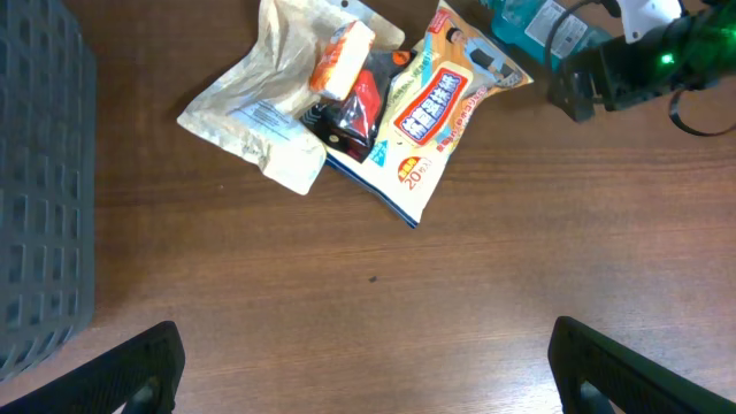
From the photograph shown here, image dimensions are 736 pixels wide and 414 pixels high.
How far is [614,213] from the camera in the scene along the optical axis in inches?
17.13

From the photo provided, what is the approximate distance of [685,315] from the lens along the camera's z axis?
1.390 feet

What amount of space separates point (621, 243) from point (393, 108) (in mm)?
307

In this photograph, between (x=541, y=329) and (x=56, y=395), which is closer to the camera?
(x=56, y=395)

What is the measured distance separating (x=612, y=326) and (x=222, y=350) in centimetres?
42.3

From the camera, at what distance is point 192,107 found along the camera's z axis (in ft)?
1.25

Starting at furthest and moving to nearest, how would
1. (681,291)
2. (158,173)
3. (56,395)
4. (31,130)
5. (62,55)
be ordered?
(681,291) → (158,173) → (62,55) → (31,130) → (56,395)

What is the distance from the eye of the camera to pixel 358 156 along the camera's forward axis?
0.39 metres

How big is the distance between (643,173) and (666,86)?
148 millimetres

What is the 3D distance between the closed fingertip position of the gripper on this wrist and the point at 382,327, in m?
0.31

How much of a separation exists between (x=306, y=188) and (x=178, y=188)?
5.55 inches

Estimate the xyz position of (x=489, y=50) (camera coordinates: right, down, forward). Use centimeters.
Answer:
(12.8, -16.7, 39.4)

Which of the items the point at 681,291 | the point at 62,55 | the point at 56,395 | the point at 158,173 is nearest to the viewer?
the point at 56,395

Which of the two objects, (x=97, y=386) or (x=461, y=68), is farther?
(x=461, y=68)

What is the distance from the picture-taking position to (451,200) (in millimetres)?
421

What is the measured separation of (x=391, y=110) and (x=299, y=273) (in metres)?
0.20

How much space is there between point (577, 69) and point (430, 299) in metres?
0.28

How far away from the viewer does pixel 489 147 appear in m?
0.43

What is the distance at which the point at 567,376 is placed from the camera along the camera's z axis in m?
0.09

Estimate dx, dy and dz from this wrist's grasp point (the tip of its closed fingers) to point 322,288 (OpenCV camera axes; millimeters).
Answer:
(-48, 51, 299)

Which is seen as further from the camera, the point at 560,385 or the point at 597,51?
the point at 597,51

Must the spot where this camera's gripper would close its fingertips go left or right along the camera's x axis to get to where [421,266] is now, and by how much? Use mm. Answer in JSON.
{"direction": "right", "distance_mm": 58}

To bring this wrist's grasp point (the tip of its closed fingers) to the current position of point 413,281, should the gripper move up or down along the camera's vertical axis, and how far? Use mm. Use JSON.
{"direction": "down", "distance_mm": 45}

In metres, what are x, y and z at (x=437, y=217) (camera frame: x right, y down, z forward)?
(0.076, 0.011, 0.416)

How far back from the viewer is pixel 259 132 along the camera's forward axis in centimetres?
37.3

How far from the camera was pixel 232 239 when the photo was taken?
0.39 m

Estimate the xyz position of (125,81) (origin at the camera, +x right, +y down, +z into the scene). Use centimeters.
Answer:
(-26.8, -14.0, 40.9)
